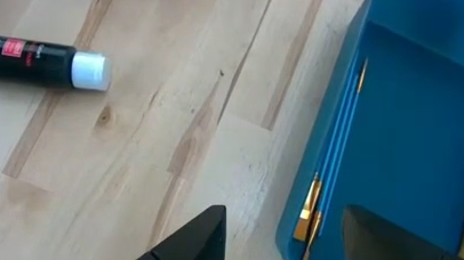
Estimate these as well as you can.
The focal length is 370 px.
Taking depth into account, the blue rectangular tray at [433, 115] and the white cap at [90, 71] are 298 mm apart.
